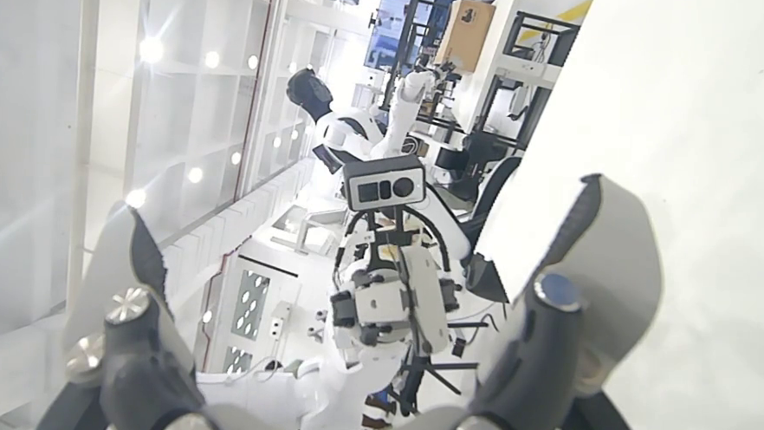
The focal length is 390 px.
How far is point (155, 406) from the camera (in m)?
0.061
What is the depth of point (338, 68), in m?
5.882
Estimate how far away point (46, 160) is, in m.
4.050
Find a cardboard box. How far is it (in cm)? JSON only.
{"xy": [469, 17], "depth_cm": 164.4}
